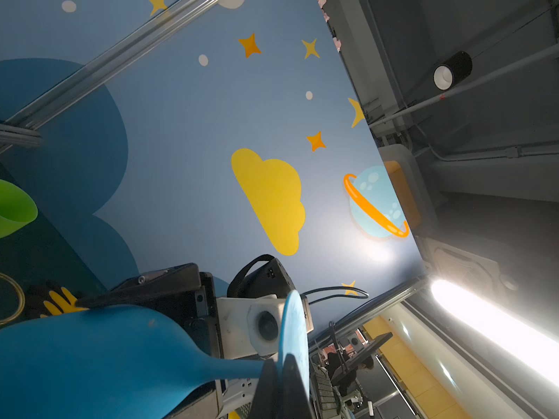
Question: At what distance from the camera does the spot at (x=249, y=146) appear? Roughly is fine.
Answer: 0.73 m from the camera.

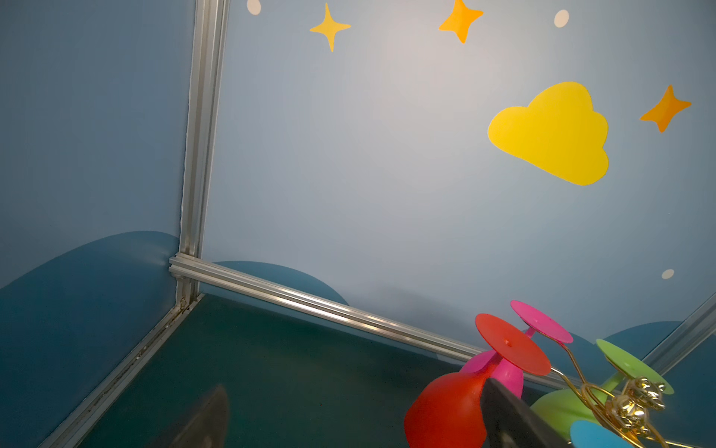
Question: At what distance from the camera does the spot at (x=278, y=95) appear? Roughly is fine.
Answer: 0.43 m from the camera.

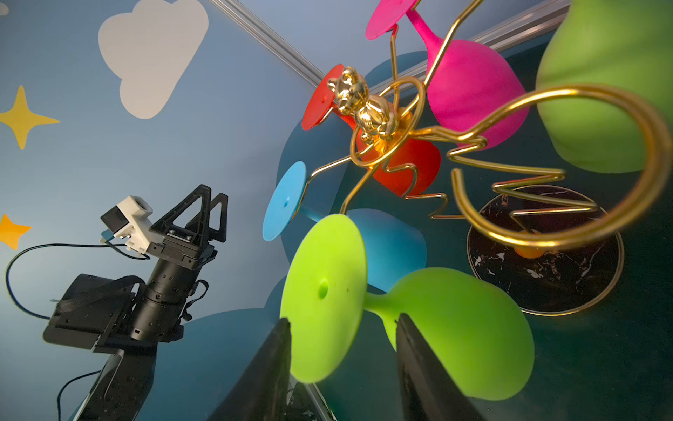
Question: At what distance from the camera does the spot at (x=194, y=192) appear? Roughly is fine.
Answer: 0.31 m from the camera.

